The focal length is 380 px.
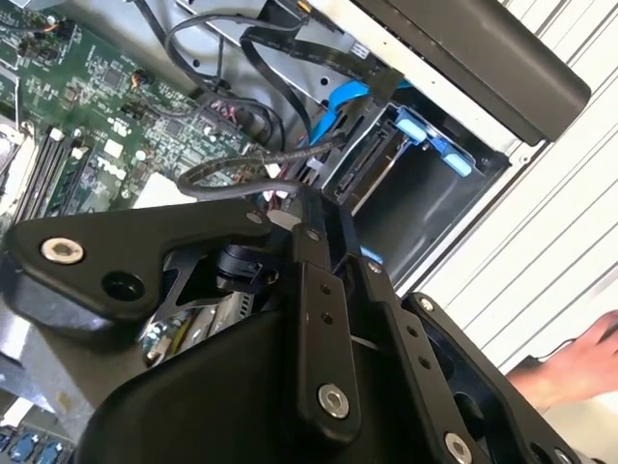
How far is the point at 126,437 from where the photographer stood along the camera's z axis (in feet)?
0.17

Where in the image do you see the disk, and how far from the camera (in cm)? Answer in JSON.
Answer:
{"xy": [359, 171], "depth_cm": 21.0}

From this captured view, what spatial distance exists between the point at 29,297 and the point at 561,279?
46.5 centimetres

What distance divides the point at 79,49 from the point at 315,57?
0.820 ft

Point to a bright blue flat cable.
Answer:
(347, 91)

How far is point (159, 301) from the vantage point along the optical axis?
2.86 inches

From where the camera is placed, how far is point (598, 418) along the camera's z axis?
2.718 ft

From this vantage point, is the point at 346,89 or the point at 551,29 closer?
the point at 346,89

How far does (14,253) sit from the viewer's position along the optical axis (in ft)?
0.21

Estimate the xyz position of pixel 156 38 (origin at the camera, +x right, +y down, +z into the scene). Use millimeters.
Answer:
(-122, -155, 306)

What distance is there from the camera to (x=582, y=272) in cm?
39.8

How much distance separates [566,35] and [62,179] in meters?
0.43

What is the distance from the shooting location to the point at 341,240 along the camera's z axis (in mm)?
139

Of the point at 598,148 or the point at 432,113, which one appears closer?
the point at 432,113

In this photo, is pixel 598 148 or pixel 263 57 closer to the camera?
pixel 263 57

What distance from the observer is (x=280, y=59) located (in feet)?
0.77

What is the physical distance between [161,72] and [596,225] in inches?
16.96

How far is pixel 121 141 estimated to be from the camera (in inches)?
13.08

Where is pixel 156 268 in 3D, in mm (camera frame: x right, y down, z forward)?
(-31, 8, 78)
